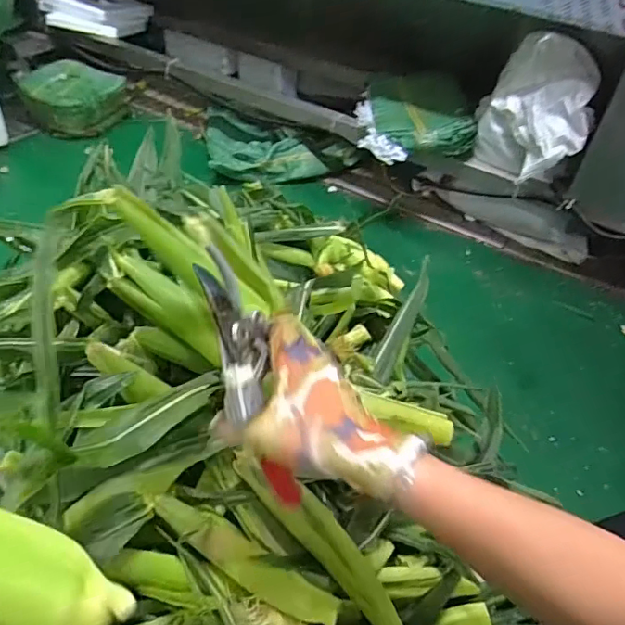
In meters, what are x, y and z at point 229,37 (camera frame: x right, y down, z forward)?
(-0.338, -1.119, 2.127)

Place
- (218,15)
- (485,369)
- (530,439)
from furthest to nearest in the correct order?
(218,15), (485,369), (530,439)

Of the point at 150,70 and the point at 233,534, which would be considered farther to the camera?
the point at 150,70

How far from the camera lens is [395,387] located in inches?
21.36

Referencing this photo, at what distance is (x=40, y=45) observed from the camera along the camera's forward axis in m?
2.044

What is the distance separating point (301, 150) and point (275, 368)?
4.475 ft

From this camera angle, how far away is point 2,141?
64.42 inches

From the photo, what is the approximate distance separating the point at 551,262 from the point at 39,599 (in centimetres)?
144.9

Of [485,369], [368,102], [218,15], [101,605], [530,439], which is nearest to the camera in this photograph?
[101,605]

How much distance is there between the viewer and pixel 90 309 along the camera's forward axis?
59.0 centimetres

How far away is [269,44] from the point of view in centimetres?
212.1

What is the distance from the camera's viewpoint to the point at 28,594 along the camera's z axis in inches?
10.90

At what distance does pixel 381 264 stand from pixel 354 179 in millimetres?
939

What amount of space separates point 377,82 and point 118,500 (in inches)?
51.51

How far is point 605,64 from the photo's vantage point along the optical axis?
3.537ft

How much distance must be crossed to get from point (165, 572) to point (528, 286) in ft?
4.113

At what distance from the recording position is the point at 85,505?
410 millimetres

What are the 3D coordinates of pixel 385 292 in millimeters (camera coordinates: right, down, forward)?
(101, -28, 727)

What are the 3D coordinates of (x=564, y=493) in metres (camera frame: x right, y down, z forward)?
(0.484, 0.349, 1.005)

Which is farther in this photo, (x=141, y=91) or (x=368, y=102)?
(x=141, y=91)

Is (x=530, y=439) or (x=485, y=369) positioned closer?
(x=530, y=439)

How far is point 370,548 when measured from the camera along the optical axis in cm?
49.3

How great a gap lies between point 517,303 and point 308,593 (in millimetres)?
1168
